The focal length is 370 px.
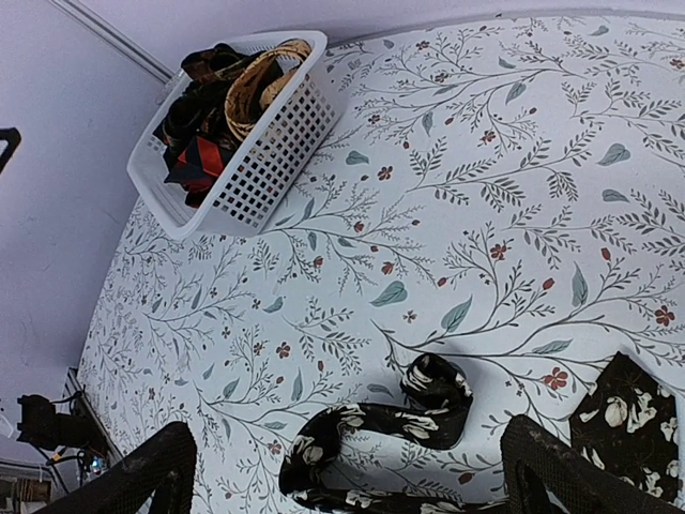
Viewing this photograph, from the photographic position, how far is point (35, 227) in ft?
1.91

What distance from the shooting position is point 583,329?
21.1 centimetres

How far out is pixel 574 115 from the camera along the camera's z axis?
26.4cm

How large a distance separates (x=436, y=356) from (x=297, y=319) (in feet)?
0.50

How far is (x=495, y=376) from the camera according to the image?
23.4 cm

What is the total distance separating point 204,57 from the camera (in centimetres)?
46.4

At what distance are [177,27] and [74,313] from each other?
66.0 centimetres

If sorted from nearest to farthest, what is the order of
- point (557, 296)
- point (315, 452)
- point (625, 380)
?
point (625, 380) < point (557, 296) < point (315, 452)

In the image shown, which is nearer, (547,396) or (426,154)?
(547,396)

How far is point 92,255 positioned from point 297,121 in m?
0.64

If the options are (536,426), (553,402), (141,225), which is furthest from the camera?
(141,225)

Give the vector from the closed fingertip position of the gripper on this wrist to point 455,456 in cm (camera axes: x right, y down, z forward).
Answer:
(7.8, 9.2, 13.3)

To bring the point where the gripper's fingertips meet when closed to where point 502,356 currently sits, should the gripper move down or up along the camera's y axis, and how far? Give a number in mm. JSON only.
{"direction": "down", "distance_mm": 20}

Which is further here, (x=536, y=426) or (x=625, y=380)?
(x=625, y=380)

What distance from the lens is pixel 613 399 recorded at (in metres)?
0.18

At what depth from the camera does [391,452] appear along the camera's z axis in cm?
25.3

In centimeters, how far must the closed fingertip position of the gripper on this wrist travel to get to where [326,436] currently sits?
18.8

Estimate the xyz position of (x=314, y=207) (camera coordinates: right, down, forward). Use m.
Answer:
(-0.032, -0.051, 0.392)

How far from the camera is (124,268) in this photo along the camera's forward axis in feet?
2.06

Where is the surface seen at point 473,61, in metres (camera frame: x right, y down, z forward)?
(0.142, -0.212, 0.346)

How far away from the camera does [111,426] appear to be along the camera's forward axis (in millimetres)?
479

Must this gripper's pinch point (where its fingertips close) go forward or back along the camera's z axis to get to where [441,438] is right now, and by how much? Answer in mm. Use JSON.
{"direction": "forward", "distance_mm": 123}

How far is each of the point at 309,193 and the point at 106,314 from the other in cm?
51.6

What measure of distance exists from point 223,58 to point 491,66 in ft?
1.20

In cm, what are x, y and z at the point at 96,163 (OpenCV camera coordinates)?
(-55.6, -20.5, 67.5)

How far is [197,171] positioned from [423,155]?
0.854ft

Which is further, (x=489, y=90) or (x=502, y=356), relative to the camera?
(x=489, y=90)
